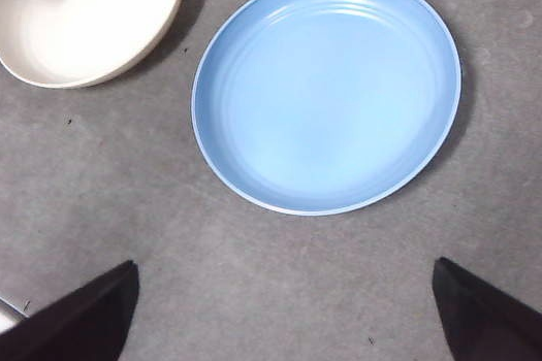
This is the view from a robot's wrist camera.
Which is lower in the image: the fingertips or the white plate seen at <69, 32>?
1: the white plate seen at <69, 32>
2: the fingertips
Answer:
2: the fingertips
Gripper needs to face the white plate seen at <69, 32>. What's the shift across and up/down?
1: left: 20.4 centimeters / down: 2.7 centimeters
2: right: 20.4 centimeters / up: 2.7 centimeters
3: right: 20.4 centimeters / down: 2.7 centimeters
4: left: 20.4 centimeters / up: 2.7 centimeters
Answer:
4: left: 20.4 centimeters / up: 2.7 centimeters
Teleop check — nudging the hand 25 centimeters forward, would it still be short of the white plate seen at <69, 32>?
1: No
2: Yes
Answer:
2: Yes
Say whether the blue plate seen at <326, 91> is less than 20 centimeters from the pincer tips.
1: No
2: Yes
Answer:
1: No
